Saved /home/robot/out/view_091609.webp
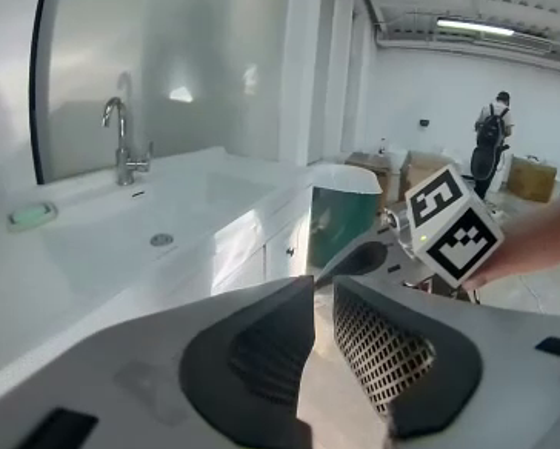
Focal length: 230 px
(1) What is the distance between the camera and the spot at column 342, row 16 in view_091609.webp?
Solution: The camera sees the spot at column 342, row 16 in view_091609.webp at a depth of 70 inches.
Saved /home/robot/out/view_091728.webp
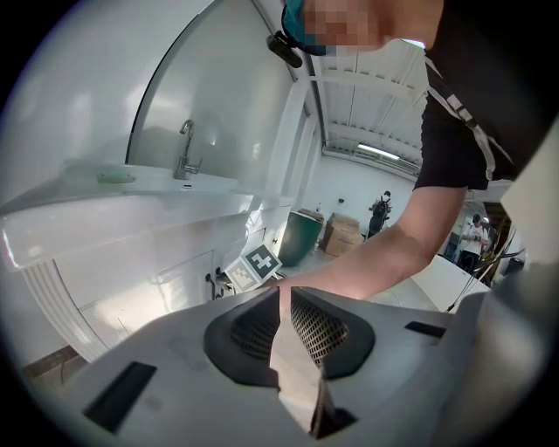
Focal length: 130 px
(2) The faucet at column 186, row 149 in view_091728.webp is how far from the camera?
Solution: Looking through the camera, the faucet at column 186, row 149 in view_091728.webp is about 18 inches away.
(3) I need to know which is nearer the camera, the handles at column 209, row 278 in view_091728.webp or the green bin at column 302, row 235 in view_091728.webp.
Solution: Looking at the handles at column 209, row 278 in view_091728.webp and the green bin at column 302, row 235 in view_091728.webp, the camera sits closer to the handles.
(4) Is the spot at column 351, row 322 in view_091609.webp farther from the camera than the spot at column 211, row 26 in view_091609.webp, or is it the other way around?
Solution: Between the spot at column 351, row 322 in view_091609.webp and the spot at column 211, row 26 in view_091609.webp, the object deeper in the scene is the spot at column 211, row 26 in view_091609.webp.
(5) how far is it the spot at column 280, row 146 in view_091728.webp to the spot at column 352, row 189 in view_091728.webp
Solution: A string stretched from the spot at column 280, row 146 in view_091728.webp to the spot at column 352, row 189 in view_091728.webp would measure 129 inches.
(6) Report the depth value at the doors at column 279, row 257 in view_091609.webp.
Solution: Looking through the camera, the doors at column 279, row 257 in view_091609.webp is about 30 inches away.
